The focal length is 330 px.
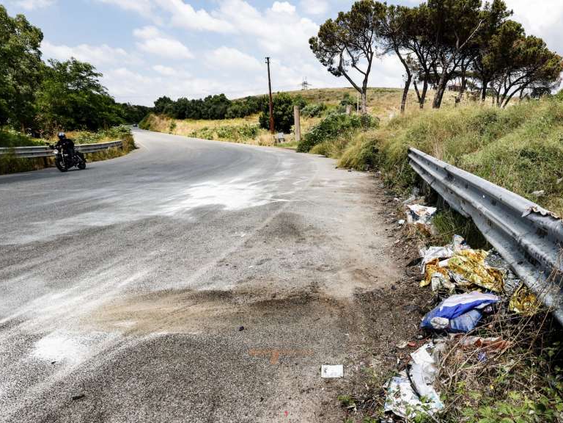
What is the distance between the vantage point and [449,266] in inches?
115

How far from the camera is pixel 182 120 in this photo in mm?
67259

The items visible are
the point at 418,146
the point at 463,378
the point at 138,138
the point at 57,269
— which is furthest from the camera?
the point at 138,138

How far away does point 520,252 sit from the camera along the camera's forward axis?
235 centimetres

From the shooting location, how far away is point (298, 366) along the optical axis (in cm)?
218

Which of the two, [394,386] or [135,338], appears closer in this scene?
[394,386]

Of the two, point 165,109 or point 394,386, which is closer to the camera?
point 394,386

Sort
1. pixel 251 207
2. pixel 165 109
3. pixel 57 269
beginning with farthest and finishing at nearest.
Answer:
pixel 165 109 → pixel 251 207 → pixel 57 269

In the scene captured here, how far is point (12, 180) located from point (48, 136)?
21.2 meters

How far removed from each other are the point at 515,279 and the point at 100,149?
22.0 m

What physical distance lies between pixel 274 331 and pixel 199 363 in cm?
61

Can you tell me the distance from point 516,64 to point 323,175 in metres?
29.7

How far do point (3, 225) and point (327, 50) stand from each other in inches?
1241

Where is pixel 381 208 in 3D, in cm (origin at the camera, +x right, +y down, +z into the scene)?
(190, -6, 638)

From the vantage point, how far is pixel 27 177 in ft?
36.7

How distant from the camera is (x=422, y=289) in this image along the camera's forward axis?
10.2 ft

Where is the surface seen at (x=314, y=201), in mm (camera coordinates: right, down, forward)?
(668, -205, 6873)

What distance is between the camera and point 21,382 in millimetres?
2016

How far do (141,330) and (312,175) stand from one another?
27.9 ft

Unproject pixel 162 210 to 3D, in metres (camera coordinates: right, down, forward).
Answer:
(-2.22, -0.02, 6.23)

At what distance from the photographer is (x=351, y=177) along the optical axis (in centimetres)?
1015

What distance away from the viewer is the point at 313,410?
185 cm

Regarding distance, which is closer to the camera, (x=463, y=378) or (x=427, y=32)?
(x=463, y=378)
